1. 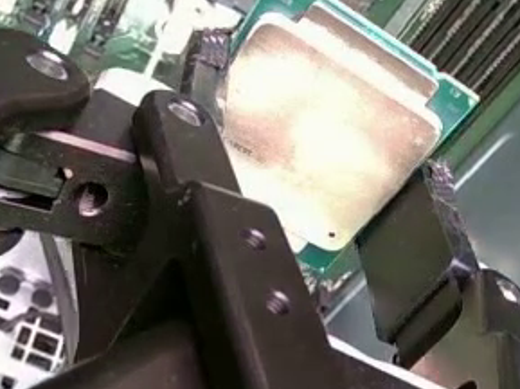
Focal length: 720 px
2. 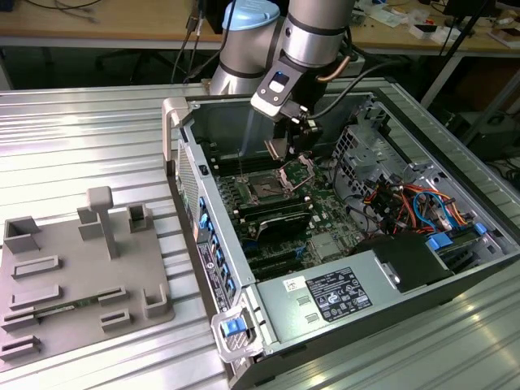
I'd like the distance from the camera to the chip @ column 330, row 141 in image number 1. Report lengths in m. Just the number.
0.146

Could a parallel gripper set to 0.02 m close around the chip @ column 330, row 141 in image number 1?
no

